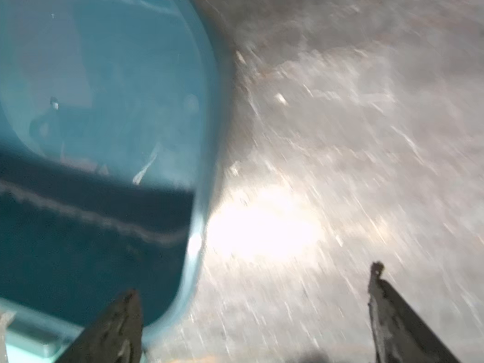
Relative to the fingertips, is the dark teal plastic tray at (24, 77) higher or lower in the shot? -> In the shot, the dark teal plastic tray at (24, 77) appears higher than the fingertips.
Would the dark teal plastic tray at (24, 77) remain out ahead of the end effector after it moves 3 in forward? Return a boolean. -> True
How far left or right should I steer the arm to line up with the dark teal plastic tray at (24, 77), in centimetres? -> Maybe 14.7 cm left.
